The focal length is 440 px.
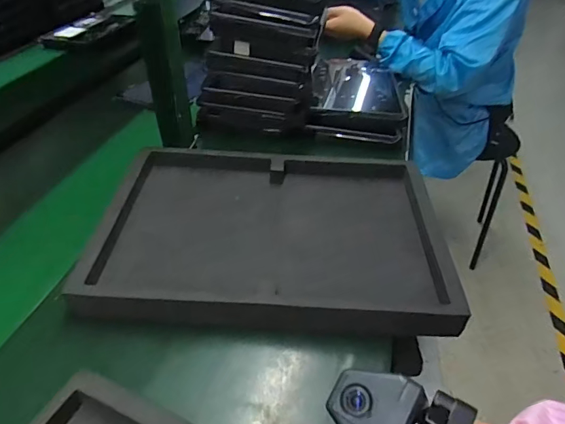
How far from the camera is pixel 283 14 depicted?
64.1cm

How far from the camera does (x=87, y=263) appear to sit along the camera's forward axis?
479mm

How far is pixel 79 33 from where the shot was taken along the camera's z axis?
3.842ft

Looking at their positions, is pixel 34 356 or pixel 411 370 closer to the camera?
pixel 34 356

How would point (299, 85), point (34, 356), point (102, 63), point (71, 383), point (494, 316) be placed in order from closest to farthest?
point (71, 383) < point (34, 356) < point (299, 85) < point (102, 63) < point (494, 316)

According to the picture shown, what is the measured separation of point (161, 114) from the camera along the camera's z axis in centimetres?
65.4

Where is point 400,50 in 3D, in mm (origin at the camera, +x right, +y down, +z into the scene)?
(257, -354, 953)

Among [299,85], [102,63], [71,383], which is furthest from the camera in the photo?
[102,63]

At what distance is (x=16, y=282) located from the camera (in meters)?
0.504

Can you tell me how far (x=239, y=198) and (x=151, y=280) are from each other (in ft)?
0.605

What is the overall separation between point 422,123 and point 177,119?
0.741 meters

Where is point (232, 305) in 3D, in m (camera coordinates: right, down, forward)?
(-0.055, 0.102, 0.471)

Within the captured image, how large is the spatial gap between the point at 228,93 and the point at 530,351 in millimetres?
1169

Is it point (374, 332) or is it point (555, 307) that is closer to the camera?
point (374, 332)

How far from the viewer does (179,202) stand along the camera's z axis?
589 millimetres

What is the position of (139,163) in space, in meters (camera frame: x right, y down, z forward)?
(-0.207, -0.069, 0.628)

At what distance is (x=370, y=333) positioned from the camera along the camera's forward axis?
1.535ft

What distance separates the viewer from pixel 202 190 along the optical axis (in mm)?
610

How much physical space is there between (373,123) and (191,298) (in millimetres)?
444

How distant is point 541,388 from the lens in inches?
46.83

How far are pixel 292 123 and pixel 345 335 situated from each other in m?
0.401

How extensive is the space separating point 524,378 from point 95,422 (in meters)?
1.231

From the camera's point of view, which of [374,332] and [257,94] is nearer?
[374,332]
